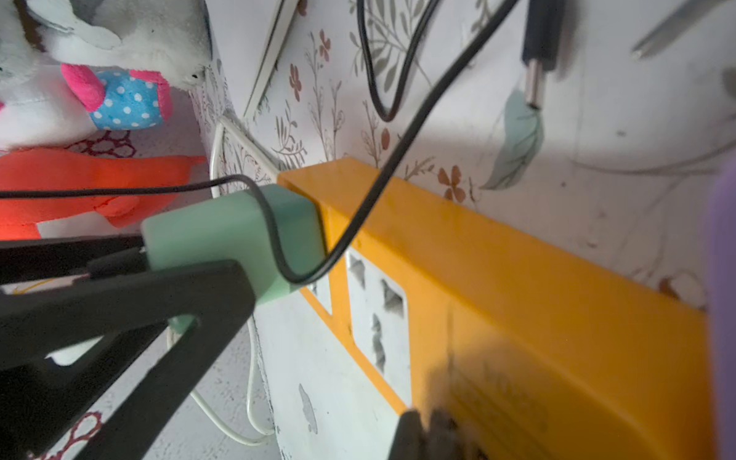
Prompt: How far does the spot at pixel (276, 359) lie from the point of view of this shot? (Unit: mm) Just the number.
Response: 377

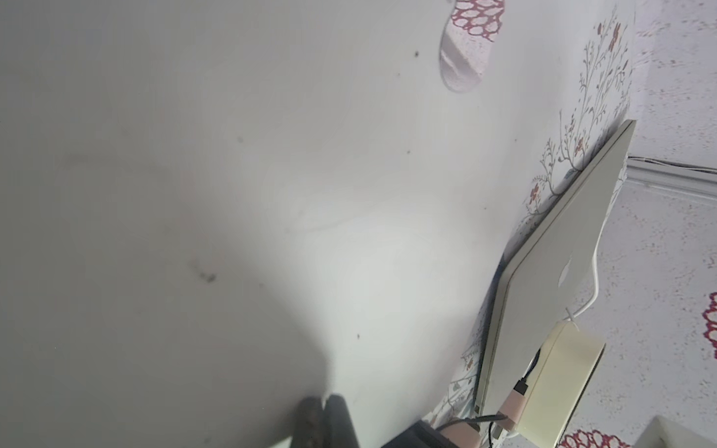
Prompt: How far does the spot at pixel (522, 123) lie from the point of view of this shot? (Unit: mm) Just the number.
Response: 160

